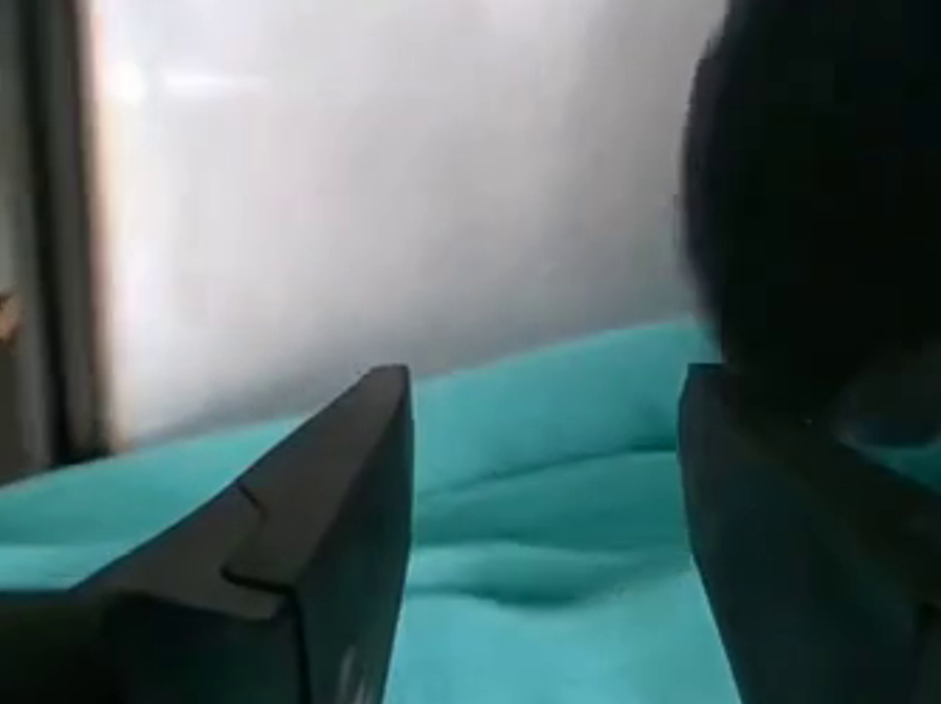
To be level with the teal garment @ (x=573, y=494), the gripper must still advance 38mm.
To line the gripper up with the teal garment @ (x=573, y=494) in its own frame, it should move 10mm to the right and 39mm down.
